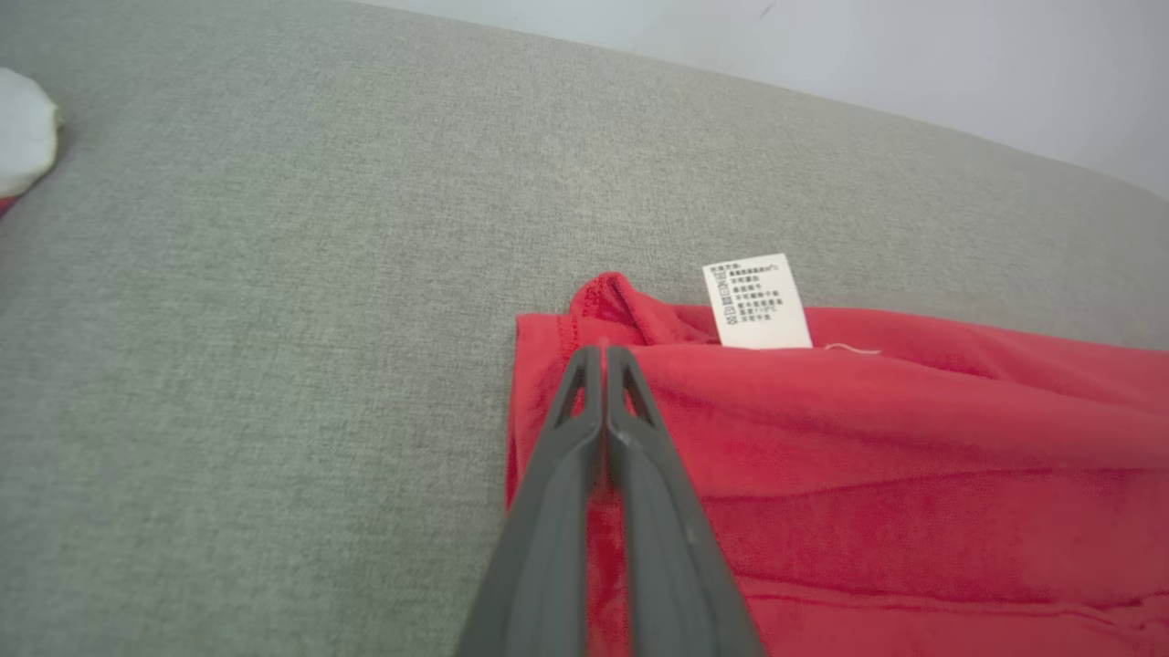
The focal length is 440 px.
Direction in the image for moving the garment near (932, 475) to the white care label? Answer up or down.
Up
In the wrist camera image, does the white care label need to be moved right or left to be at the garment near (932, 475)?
Right
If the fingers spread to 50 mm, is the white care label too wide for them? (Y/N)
N
